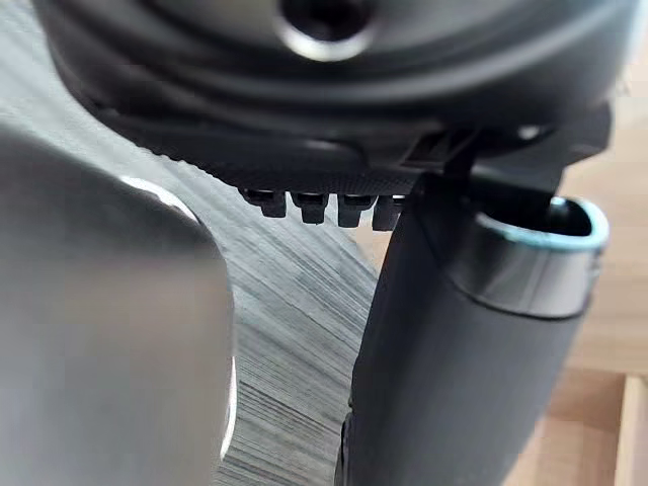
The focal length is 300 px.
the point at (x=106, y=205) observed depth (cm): 9.3
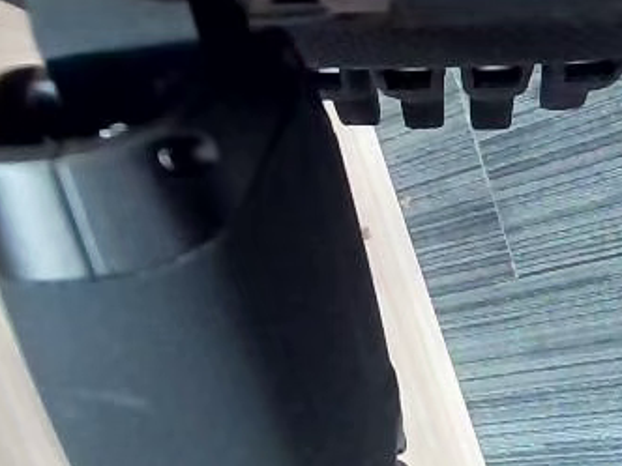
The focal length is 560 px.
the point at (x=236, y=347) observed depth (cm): 5.9
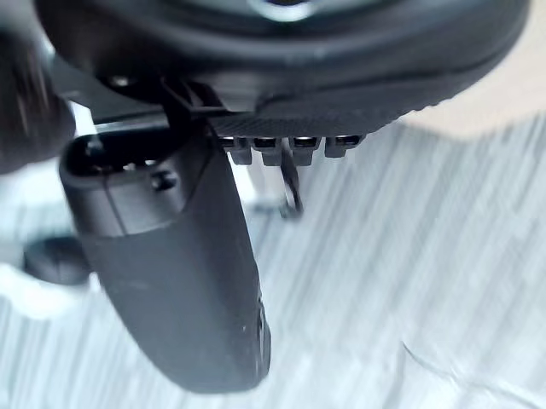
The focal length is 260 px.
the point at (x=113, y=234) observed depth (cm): 4.7
